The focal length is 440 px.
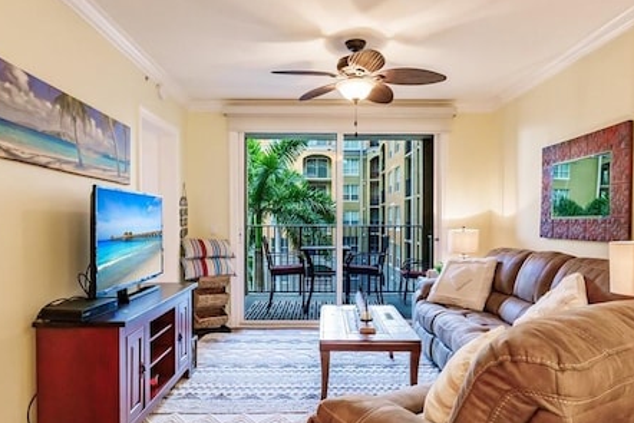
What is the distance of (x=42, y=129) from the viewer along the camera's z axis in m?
2.23

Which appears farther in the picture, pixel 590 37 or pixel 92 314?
pixel 590 37

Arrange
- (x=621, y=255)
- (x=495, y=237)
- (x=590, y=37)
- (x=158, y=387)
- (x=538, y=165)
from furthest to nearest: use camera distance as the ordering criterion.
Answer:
(x=495, y=237)
(x=538, y=165)
(x=590, y=37)
(x=158, y=387)
(x=621, y=255)

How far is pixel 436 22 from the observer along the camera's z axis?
301 cm

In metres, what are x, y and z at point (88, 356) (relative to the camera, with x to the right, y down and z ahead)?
(-1.13, 0.71, 2.10)

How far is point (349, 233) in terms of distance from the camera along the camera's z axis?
5435 millimetres

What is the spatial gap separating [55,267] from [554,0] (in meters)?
3.30

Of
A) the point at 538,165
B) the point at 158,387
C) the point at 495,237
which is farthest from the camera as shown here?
the point at 495,237

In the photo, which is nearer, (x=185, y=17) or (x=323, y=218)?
(x=185, y=17)

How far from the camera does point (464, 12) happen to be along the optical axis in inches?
113

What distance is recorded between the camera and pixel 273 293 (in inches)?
225

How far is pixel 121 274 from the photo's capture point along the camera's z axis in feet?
8.63

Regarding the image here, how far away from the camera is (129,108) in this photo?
343 centimetres

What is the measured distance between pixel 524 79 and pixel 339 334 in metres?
3.05

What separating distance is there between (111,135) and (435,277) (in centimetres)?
322

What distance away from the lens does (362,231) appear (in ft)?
18.7

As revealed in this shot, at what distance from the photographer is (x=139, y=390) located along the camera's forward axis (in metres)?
2.40

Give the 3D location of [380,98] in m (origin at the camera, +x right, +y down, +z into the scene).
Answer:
(0.49, -0.87, 3.48)

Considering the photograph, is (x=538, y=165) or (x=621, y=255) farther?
(x=538, y=165)

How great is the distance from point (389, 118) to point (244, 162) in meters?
1.70

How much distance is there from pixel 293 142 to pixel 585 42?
3.07 metres

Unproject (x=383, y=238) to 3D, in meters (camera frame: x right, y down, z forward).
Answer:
(0.88, 0.37, 5.89)

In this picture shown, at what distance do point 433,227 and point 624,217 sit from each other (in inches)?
90.0
